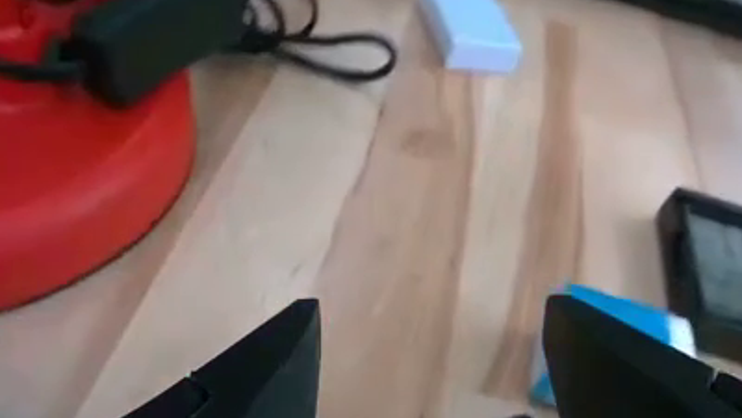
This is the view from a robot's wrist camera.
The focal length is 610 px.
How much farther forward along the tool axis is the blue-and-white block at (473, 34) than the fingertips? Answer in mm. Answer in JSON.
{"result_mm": 186}

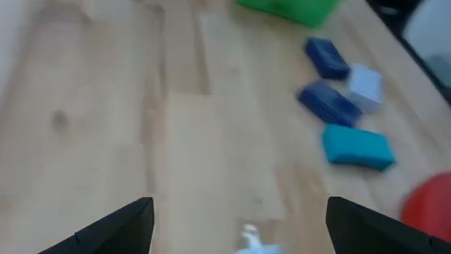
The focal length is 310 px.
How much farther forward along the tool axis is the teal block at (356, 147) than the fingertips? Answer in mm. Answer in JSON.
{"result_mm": 153}

